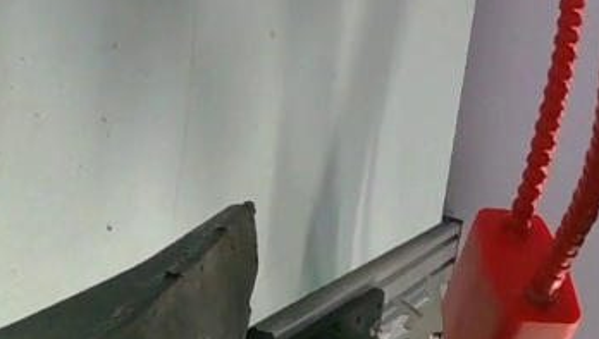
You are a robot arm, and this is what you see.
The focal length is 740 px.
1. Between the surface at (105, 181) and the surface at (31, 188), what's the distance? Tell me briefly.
~4.2 cm
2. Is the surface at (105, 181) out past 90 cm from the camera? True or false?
False.
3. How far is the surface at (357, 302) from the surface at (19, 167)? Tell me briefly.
Looks like 35.2 cm.
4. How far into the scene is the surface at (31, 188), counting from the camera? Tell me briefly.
Somewhere near 34.9 cm.
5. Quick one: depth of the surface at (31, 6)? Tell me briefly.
32.5 cm or so.
